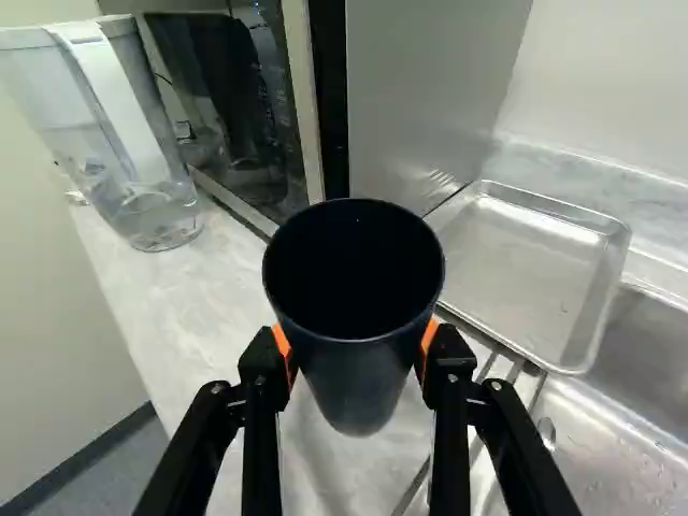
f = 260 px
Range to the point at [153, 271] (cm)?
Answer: Approximately 34.8 cm
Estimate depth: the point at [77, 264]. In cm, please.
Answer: Approximately 62.9 cm
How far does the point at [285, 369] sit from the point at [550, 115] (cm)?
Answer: Approximately 54.3 cm
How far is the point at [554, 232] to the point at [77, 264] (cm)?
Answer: Approximately 103.8 cm
